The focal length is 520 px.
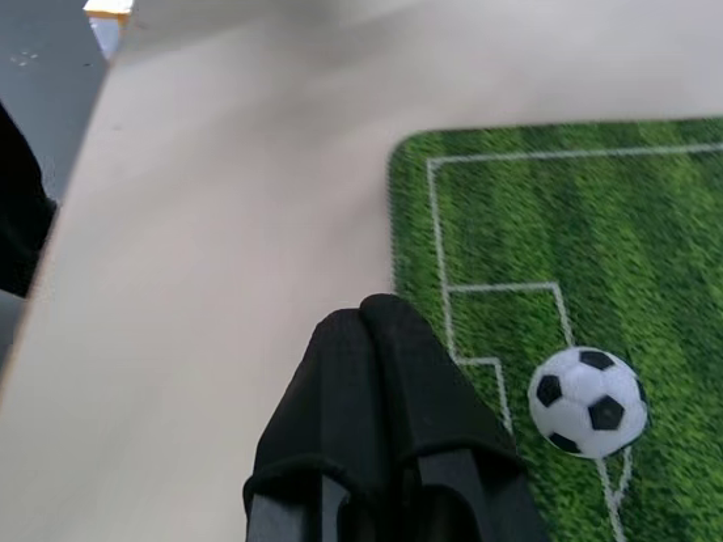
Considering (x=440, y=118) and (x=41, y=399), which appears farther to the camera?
(x=440, y=118)

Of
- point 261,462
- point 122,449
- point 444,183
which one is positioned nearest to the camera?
point 261,462

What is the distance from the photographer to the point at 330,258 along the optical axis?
154mm

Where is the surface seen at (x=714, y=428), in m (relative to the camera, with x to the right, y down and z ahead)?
(0.085, 0.038, 0.126)

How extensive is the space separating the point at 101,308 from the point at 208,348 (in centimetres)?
3.4

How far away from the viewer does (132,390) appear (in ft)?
0.433

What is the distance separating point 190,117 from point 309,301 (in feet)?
0.297

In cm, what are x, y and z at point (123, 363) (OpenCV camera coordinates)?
(-6.4, 2.5, 13.6)

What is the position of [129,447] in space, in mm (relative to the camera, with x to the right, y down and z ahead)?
(-57, 43, 123)

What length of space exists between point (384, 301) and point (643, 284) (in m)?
0.097

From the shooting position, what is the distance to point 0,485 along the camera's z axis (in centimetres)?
11.6

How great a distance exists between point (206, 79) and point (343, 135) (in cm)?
6.2

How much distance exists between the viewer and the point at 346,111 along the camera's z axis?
0.621 ft

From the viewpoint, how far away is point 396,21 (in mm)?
221

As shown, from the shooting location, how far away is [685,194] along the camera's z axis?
0.164 meters

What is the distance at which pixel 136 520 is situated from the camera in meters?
0.115

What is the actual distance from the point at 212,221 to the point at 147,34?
109mm

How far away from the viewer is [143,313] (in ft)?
0.472

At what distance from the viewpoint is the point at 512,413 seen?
5.04 inches

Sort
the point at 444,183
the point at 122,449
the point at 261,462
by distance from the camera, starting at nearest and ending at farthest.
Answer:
the point at 261,462, the point at 122,449, the point at 444,183

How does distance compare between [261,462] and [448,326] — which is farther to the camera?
[448,326]

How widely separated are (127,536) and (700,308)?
6.14 inches
